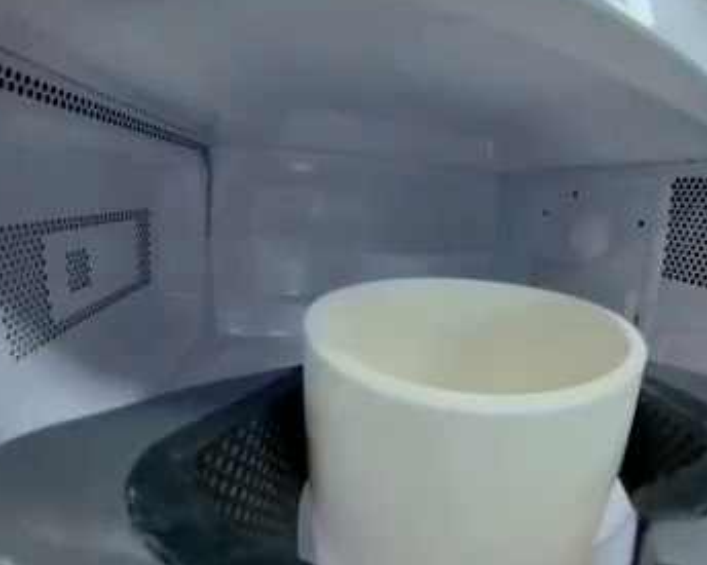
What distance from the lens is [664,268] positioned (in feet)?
0.371

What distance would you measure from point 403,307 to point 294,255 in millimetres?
212

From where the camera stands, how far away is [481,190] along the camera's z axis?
286 millimetres

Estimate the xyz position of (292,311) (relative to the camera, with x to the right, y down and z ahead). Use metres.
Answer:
(-0.060, 0.029, 0.327)

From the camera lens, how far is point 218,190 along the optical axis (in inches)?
10.96

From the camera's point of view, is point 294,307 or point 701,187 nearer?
point 701,187

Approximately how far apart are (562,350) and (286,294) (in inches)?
10.46

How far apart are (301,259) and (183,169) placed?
130mm

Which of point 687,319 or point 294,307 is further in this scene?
point 294,307

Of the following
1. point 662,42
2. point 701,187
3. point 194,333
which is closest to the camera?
point 662,42

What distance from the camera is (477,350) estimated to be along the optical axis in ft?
0.371

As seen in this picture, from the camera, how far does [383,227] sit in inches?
11.85

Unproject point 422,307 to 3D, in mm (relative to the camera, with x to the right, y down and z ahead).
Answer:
(25, 10, 115)

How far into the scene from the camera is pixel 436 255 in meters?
0.310

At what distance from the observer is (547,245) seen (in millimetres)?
215

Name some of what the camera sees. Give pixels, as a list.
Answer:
- cream cylindrical cup (471, 473)

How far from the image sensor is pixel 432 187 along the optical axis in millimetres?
286

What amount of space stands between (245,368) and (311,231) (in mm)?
133
